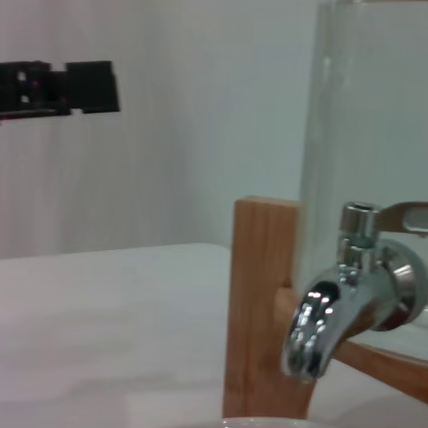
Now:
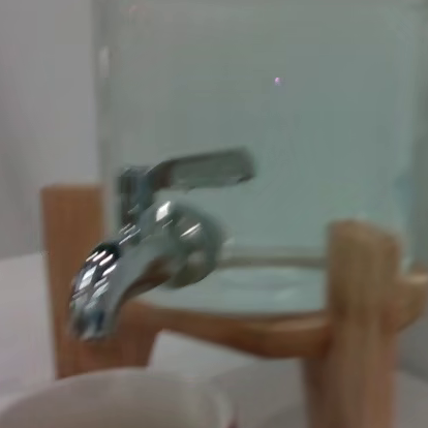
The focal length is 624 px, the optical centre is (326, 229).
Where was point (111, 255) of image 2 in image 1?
[331, 295]
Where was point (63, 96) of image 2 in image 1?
[229, 96]
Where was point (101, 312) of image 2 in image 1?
[318, 353]
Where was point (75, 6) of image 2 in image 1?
[253, 9]
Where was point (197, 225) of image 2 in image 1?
[410, 268]
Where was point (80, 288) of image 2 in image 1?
[301, 324]
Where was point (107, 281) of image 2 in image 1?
[325, 322]
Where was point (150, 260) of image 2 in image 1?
[366, 303]
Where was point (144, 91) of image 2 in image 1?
[370, 120]
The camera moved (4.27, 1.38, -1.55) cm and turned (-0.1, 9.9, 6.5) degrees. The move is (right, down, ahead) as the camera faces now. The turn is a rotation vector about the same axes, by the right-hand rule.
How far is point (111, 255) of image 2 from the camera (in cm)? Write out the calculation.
Match in image 1: (331, 295)
Lens distortion: small
Corrected for the turn = (331, 295) rotated by (0.1, -9.9, -6.5) degrees = (230, 300)
Parallax in x = 230 - 111 = 119 px
Pixels from centre = 230 - 326 = -96 px
Depth = (focal length · move right - pixels from centre · move ahead) / parallax = (624 · 4.27 - (-96) · (-1.55)) / 119 = (2664.48 - 148.8) / 119 = 2515.68 / 119 = 21.1 cm
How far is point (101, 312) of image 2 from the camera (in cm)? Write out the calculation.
Match in image 1: (318, 353)
Lens distortion: small
Corrected for the turn = (318, 353) rotated by (0.1, -9.9, -6.5) degrees = (223, 360)
Parallax in x = 223 - 101 = 122 px
Pixels from centre = 223 - 326 = -103 px
Depth = (focal length · move right - pixels from centre · move ahead) / parallax = (624 · 4.27 - (-103) · (-1.55)) / 122 = (2664.48 - 159.65) / 122 = 2504.83 / 122 = 20.5 cm
